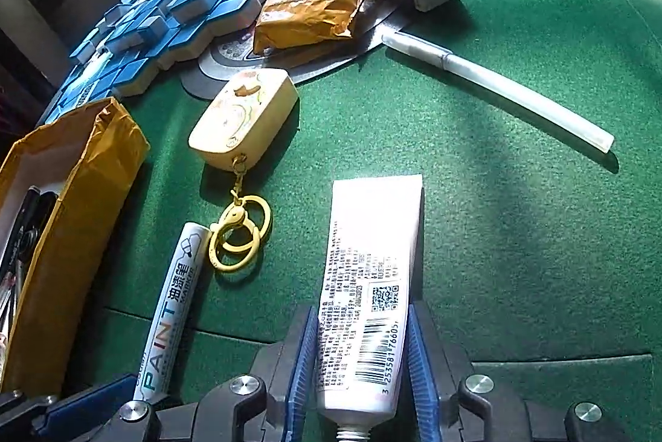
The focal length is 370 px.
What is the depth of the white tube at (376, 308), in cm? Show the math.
True span ≈ 2.9 cm
Edge pixels: (320, 302), (407, 312)
Span in the image = sqrt((407 - 320)^2 + (312 - 302)^2) = 88 px
Depth = focal length * true span / span in the image = 370 * 2.9 / 88 = 12.2 cm
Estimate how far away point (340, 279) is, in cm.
12.4
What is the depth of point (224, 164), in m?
0.18
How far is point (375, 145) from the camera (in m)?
0.17
